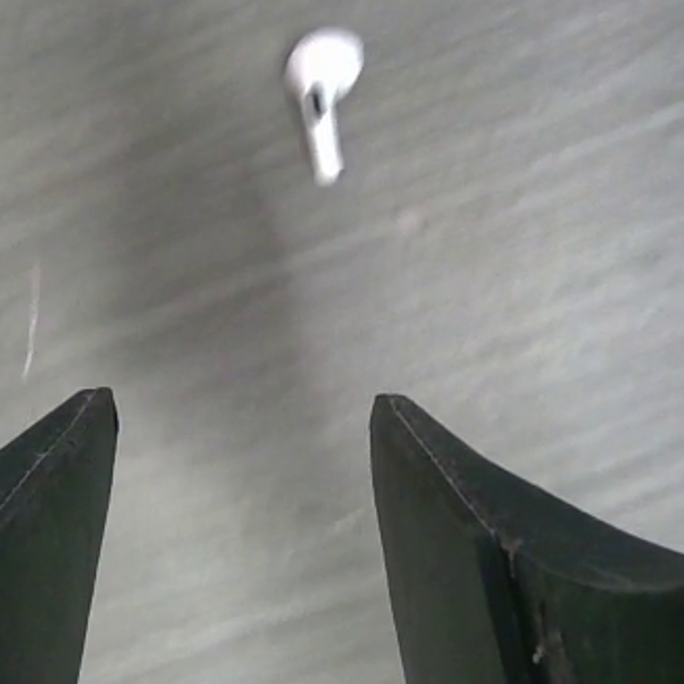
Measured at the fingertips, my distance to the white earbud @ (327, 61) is 8.9 centimeters.
